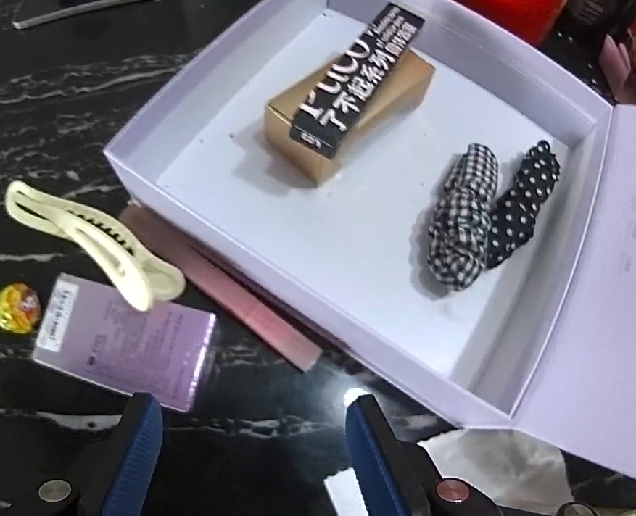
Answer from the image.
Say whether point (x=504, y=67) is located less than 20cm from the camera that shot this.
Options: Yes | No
No
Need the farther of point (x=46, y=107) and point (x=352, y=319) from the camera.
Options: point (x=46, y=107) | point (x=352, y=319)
point (x=46, y=107)
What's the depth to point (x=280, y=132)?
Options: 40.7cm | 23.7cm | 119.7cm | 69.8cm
23.7cm
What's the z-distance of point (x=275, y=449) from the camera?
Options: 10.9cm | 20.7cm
20.7cm
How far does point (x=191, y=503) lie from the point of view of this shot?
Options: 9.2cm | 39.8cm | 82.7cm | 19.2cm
19.2cm
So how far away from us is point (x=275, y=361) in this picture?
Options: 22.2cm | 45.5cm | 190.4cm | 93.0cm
22.2cm
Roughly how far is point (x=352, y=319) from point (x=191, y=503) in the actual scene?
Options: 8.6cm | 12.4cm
12.4cm
